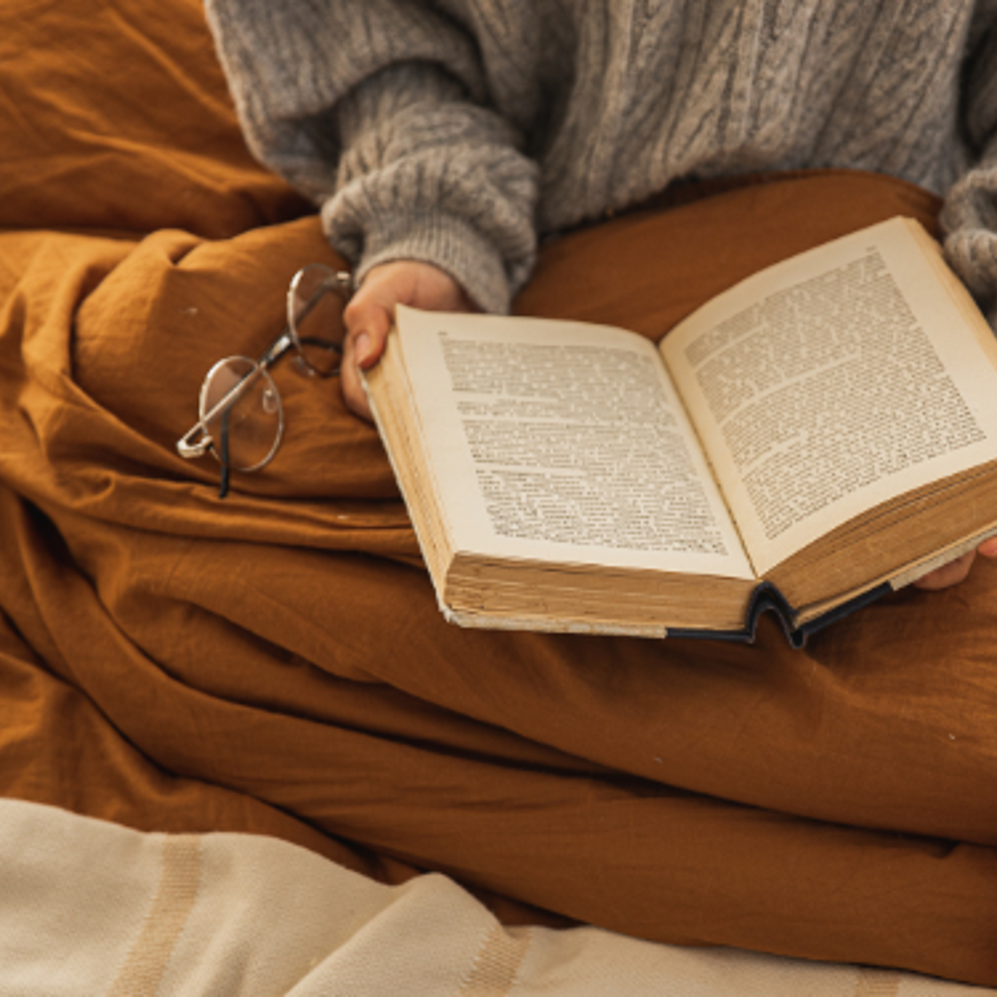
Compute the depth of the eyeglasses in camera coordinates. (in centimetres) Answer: 65.8 cm
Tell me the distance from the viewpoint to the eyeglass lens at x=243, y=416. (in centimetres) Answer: 65.0 cm
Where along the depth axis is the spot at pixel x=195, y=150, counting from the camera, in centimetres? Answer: 83.6 cm
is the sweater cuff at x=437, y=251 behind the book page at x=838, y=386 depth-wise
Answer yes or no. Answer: Yes
